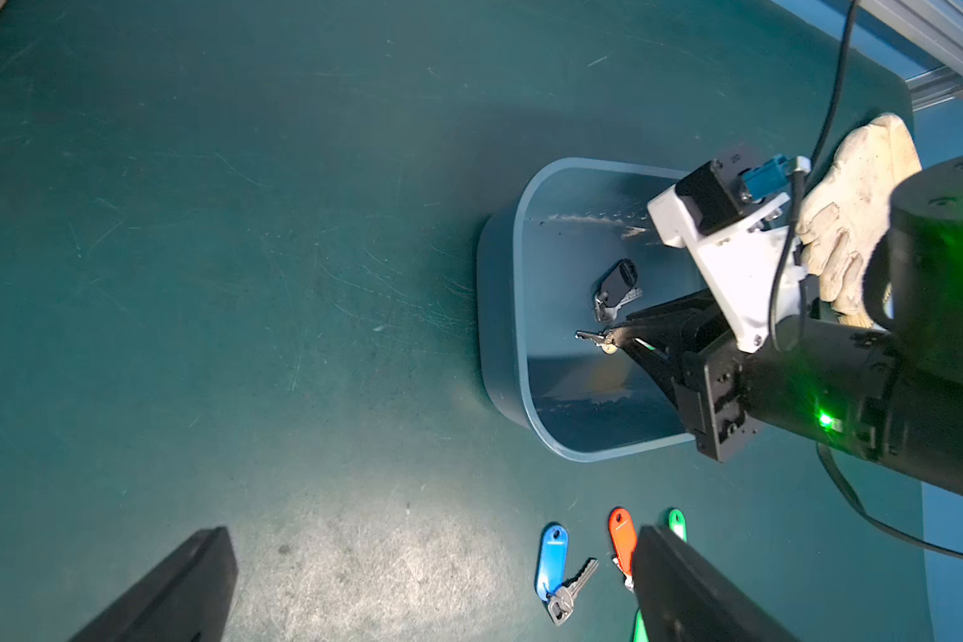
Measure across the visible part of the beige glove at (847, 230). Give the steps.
Physical span ≈ 22.9 cm
Edge pixels: (825, 301), (884, 114)
Apparent span = sqrt((884 - 825)^2 + (301 - 114)^2) = 196 px
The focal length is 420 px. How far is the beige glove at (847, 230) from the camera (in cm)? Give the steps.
Depth = focal length * physical span / apparent span = 420 * 22.9 / 196 = 49.1 cm
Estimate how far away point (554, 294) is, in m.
0.31
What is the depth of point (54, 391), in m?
0.20
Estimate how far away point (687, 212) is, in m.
0.21
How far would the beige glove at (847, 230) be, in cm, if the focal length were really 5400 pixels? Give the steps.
Depth = focal length * physical span / apparent span = 5400 * 22.9 / 196 = 630.9 cm
